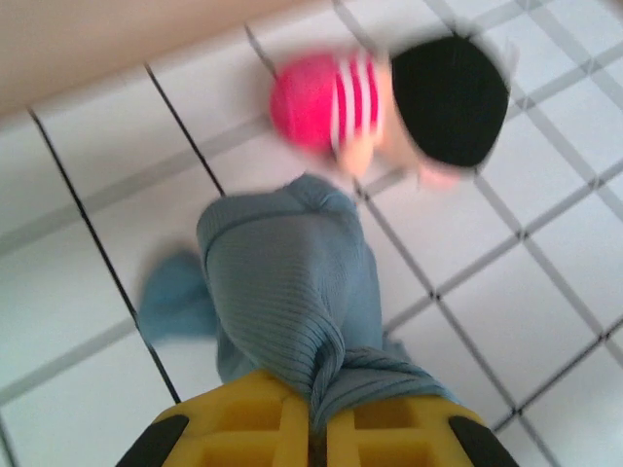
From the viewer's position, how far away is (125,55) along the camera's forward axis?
32.8cm

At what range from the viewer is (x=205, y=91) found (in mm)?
341

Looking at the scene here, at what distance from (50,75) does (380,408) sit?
1.189 feet

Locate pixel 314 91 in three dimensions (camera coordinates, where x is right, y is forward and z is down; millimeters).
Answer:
(4, 277, -104)

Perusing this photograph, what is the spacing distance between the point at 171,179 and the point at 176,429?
0.277 m

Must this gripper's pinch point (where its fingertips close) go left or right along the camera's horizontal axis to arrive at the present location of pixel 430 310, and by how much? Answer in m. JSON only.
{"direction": "right", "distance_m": 0.092}

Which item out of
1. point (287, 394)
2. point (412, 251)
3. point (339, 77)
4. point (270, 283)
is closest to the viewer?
point (287, 394)

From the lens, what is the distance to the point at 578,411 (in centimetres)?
28.4

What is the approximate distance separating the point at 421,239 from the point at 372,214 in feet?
0.147

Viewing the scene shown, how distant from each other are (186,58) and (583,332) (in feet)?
1.350

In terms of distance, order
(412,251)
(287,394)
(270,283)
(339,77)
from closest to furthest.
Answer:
(287,394) → (270,283) → (339,77) → (412,251)

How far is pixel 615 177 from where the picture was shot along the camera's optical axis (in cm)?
35.8

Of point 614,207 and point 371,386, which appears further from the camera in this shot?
point 614,207

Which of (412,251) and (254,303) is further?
(412,251)

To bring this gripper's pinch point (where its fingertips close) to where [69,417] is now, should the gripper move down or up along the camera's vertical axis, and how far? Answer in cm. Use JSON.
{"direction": "down", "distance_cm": 8.5}

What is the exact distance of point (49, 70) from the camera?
0.996 ft

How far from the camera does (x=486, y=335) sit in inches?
11.63

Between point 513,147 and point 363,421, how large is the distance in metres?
0.358

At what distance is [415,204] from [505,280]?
9.5cm

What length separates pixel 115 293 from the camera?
10.90 inches

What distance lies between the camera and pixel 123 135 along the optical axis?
0.318 meters

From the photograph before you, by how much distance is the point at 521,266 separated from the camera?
0.318 m

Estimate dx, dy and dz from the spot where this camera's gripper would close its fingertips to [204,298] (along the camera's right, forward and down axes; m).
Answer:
(-0.076, 0.181, 0.010)

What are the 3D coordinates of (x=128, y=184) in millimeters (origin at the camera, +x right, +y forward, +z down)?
(-144, 305, -41)

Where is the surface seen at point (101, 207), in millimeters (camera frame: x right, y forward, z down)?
(-161, 297, -22)

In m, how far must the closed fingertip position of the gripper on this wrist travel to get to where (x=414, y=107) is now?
0.226

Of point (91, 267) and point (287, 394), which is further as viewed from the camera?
point (91, 267)
